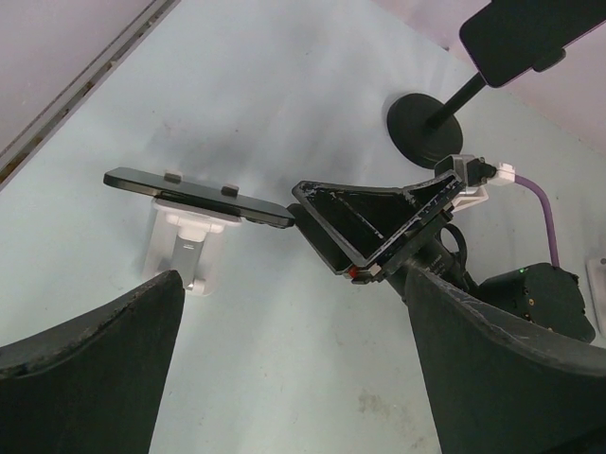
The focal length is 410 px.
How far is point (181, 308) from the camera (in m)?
0.147
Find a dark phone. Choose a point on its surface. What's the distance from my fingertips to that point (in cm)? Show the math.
Where the fingertips would meet: at (289, 276), depth ≈ 14.9 cm
Dark phone: at (174, 189), depth ≈ 30.5 cm
Forward = object depth - fingertip depth = 30.5 - 14.9 = 15.6 cm
Right of the fingertips ≈ -8.9 cm
Down from the fingertips ≈ -4.7 cm
Total distance = √(forward² + right² + down²) = √(15.6² + (-8.9)² + (-4.7)²) = 18.6 cm
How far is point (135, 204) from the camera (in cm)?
39.3
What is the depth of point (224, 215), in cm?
30.5
